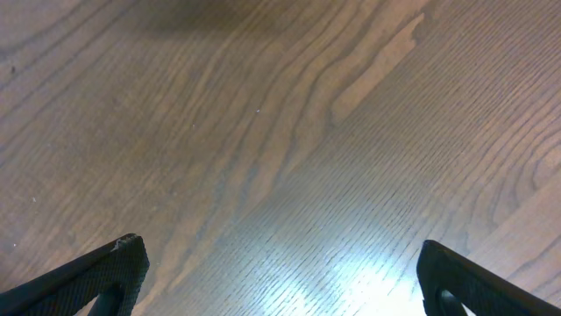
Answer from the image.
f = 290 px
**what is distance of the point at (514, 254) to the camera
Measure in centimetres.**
About 27.6cm from the camera.

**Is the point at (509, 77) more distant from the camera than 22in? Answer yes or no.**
no

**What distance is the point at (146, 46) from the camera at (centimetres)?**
It's roughly 25.3cm from the lens.

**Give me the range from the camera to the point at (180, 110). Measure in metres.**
Somewhere near 0.259m.

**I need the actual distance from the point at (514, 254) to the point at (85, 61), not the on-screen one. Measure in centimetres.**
Around 44.5cm.

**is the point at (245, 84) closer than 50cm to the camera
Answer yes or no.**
yes

